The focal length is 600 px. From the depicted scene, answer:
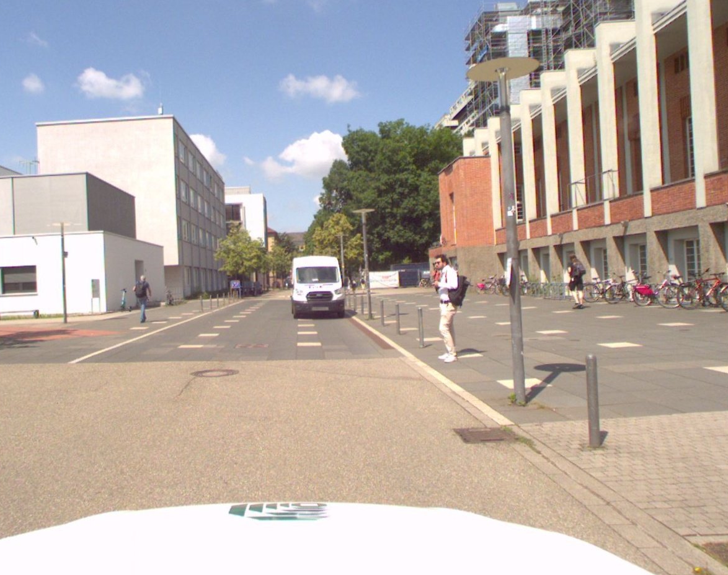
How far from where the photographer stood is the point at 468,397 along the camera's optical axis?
25.0ft

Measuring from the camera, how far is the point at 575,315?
1858cm

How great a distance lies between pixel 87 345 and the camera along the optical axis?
1391cm

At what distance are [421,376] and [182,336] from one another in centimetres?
897

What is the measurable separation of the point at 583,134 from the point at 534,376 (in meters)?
29.0

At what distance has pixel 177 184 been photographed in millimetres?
51524

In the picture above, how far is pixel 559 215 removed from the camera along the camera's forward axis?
3204cm

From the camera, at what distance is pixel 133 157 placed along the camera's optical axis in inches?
1947

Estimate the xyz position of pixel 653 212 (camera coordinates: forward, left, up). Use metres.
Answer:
(24.09, -10.35, 2.75)

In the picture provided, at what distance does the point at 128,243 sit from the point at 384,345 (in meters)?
27.4

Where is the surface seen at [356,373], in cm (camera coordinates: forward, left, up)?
(961, 20, -134)

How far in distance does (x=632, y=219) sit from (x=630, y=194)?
948mm

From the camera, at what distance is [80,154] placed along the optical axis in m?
48.8

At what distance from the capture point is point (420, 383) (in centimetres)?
863

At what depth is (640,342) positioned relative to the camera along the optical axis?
38.2ft

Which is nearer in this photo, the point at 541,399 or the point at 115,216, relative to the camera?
the point at 541,399

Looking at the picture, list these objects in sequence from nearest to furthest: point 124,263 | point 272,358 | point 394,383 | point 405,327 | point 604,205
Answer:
point 394,383
point 272,358
point 405,327
point 604,205
point 124,263

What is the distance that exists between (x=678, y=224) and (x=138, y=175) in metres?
41.0

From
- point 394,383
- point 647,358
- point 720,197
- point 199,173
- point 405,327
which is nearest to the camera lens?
point 394,383

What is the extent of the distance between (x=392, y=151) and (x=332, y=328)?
180 feet

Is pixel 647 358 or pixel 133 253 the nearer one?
pixel 647 358

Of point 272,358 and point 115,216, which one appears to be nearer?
point 272,358

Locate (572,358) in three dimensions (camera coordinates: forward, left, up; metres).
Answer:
(10.26, -3.19, -1.10)
